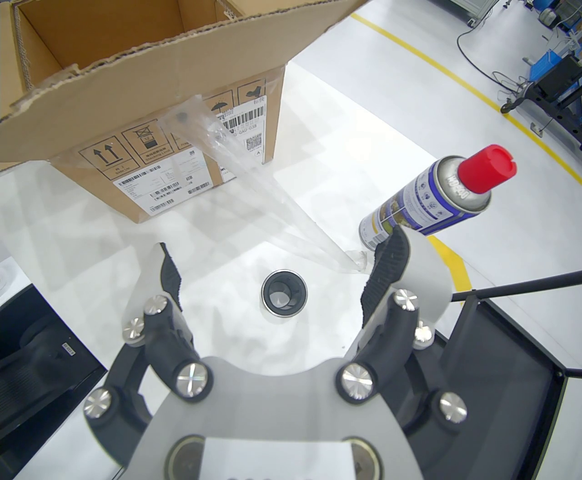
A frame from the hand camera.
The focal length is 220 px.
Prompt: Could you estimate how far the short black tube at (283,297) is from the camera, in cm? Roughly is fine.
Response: 30

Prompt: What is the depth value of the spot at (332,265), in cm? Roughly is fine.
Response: 32

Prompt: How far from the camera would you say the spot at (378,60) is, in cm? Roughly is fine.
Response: 157

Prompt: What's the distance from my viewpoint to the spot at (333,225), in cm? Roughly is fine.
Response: 34

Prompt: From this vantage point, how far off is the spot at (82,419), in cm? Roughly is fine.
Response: 42

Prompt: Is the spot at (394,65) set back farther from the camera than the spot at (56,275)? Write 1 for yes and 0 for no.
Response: 1

